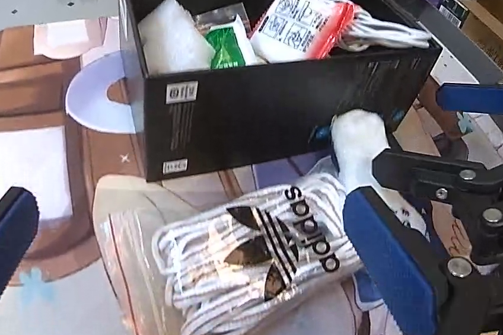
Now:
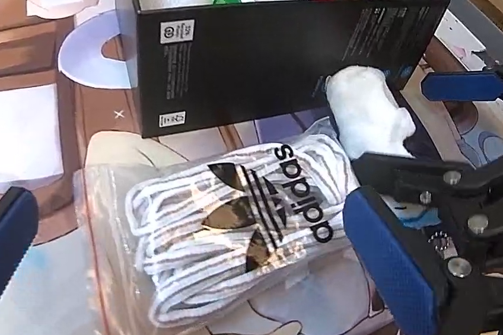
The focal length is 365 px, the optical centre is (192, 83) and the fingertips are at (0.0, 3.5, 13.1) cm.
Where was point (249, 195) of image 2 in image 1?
[264, 234]
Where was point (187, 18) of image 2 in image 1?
[191, 80]
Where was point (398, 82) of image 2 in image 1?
[391, 124]
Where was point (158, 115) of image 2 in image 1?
[162, 162]
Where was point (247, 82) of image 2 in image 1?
[245, 133]
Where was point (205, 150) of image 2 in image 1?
[207, 194]
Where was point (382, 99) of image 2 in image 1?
[379, 139]
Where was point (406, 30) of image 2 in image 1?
[399, 79]
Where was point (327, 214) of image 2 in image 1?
[333, 247]
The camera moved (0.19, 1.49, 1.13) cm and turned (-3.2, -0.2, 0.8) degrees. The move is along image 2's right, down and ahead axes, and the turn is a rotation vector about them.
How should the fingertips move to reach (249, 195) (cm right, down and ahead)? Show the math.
In image 1: (264, 234)
Lens distortion: too large to triangulate
Depth ≈ 13.3 cm
Right of the camera = (x - centre x) * depth / focal length = (249 - 192) * 13.3 / 365 = 2.1 cm
Down from the camera = (y - centre y) * depth / focal length = (195 - 83) * 13.3 / 365 = 4.1 cm
Offset = (right, down, depth) - fingertips = (2.1, 4.1, 13.3) - (0.0, 3.5, 13.1) = (2.1, 0.6, 0.2) cm
Would closing now pinch that exact spot? maybe
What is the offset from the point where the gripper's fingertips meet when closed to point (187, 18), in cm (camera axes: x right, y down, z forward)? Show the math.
In image 1: (191, 80)
Lens distortion: small
Without the rotation = (191, 80) rotated by (3.2, 0.2, -0.8) degrees = (192, 60)
Parallax in y = 60 - 18 = 42 px
Pixels from centre = 60 - 83 = -23 px
Depth = (focal length * move down - pixels from centre * move ahead) / parallax = (365 * 1.49 - (-23) * 1.13) / 42 = (543.85 - (-25.99)) / 42 = 569.84 / 42 = 13.6 cm
Right of the camera = (x - centre x) * depth / focal length = (187 - 192) * 13.6 / 365 = -0.2 cm
Down from the camera = (y - centre y) * depth / focal length = (18 - 83) * 13.6 / 365 = -2.4 cm
Offset = (right, down, depth) - fingertips = (-0.2, -2.4, 13.6) - (0.0, 3.5, 13.1) = (-0.2, -5.9, 0.5) cm
Would closing now pinch that exact spot? no
